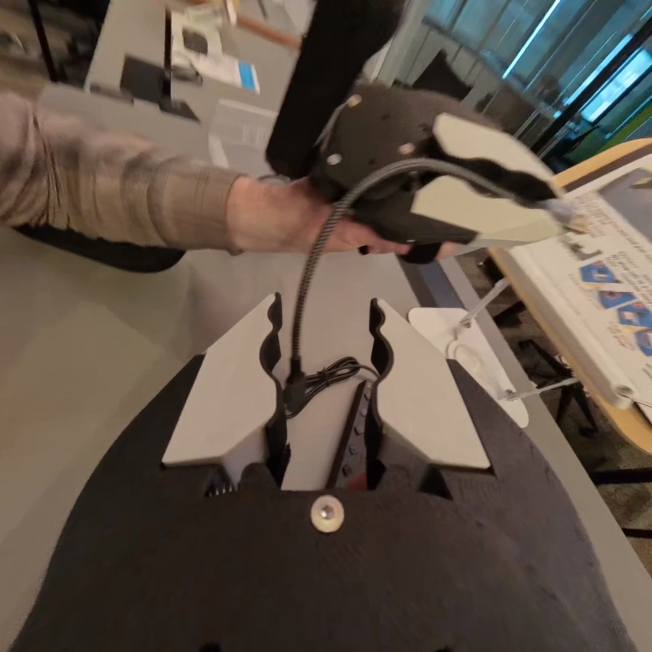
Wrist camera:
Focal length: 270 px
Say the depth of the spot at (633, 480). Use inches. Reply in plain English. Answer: The distance between the lens and the spot at (633, 480) is 54.4 inches.
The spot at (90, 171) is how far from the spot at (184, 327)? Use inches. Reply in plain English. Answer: distance from the spot at (184, 327) to the spot at (90, 171) is roughly 6.5 inches
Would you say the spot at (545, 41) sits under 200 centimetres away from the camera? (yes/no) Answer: no
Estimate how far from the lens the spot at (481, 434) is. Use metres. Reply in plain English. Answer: From the lens, the spot at (481, 434) is about 0.068 metres away.
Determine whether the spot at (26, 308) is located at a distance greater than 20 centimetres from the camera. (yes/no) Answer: yes
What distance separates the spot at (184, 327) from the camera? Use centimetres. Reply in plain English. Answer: In camera coordinates, the spot at (184, 327) has a depth of 31.7 centimetres.
